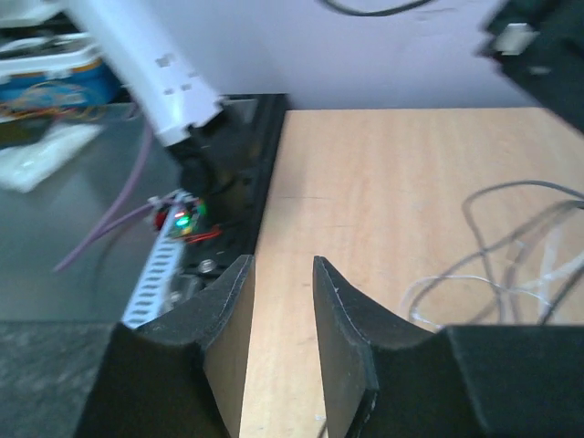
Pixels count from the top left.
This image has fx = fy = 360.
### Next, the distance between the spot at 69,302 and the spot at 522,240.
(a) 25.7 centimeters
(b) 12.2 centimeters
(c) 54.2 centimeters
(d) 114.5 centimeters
(c) 54.2 centimeters

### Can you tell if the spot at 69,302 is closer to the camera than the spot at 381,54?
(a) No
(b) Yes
(b) Yes

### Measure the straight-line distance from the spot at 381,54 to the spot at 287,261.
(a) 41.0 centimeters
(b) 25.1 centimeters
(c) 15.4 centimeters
(a) 41.0 centimeters

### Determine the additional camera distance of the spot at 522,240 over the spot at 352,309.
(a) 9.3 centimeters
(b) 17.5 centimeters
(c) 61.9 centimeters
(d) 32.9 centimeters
(d) 32.9 centimeters

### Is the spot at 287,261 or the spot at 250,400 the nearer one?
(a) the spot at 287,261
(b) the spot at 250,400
(b) the spot at 250,400

